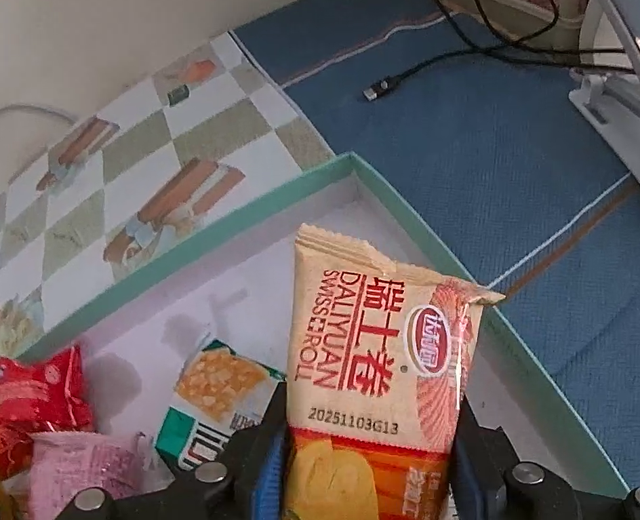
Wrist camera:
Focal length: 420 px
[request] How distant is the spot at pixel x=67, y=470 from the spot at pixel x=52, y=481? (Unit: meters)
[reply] 0.009 meters.
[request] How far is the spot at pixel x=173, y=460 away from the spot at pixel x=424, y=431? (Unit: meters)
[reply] 0.098 meters.
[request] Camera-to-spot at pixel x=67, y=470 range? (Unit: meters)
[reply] 0.133 meters.
